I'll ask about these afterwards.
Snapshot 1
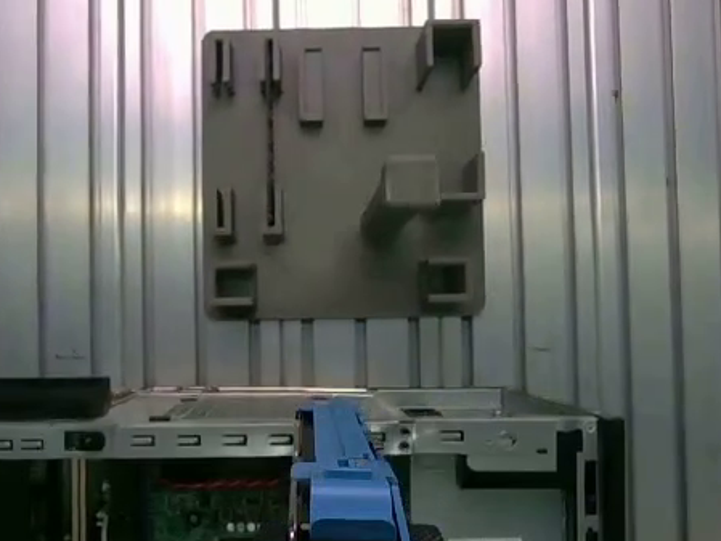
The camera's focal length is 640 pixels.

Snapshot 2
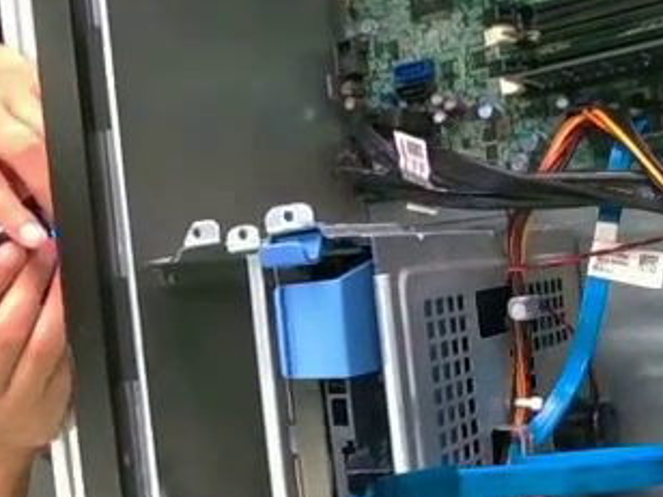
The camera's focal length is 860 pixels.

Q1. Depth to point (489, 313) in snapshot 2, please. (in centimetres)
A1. 28.0 cm

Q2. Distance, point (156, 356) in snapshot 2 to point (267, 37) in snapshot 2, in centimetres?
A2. 14.4 cm

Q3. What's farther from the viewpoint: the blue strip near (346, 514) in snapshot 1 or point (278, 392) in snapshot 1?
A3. point (278, 392) in snapshot 1

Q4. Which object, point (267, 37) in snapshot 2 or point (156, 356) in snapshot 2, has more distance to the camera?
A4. point (267, 37) in snapshot 2

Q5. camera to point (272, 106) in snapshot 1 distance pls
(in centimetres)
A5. 47.9 cm

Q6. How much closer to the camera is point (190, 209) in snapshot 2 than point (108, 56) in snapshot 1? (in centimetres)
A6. 19.0 cm

